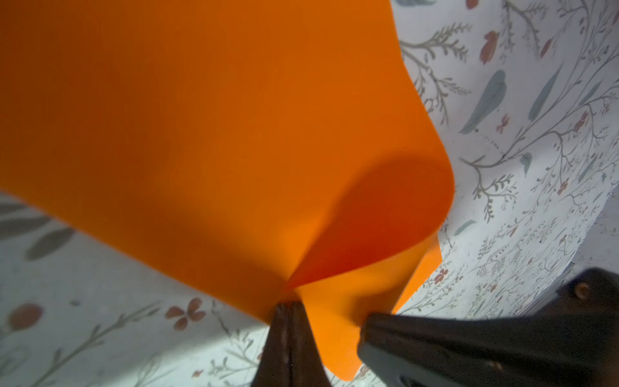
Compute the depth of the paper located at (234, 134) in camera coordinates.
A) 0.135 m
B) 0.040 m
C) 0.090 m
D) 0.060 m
D)
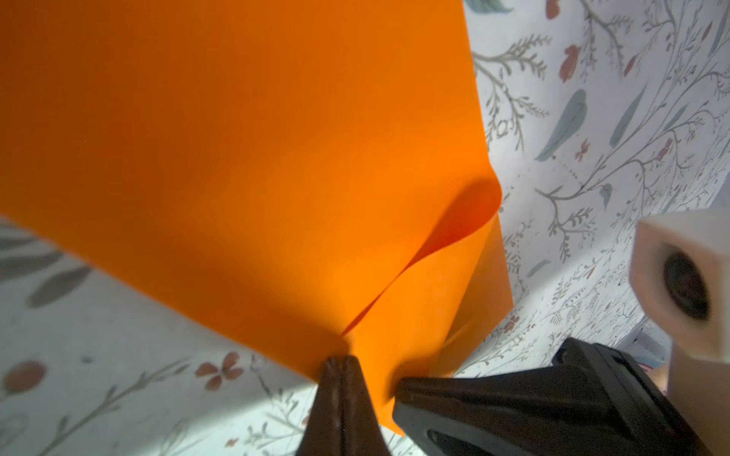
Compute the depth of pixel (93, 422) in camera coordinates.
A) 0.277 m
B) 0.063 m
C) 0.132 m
B)
